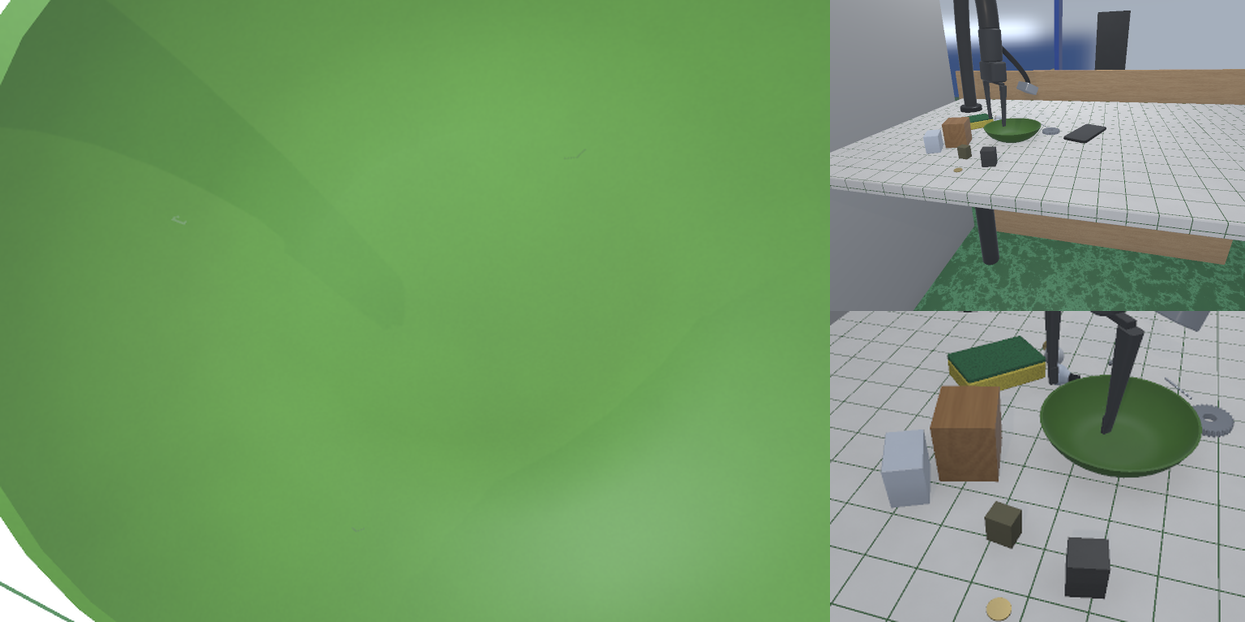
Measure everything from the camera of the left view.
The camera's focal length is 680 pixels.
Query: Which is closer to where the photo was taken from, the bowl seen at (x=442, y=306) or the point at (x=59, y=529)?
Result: The point at (x=59, y=529).
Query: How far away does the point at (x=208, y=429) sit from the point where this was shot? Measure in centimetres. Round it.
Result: 13cm.
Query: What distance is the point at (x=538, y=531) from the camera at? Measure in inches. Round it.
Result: 6in.
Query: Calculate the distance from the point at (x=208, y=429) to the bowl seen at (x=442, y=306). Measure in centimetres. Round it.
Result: 5cm.
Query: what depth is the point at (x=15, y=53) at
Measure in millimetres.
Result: 74mm.
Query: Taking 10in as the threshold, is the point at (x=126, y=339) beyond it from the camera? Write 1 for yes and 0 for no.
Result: 0
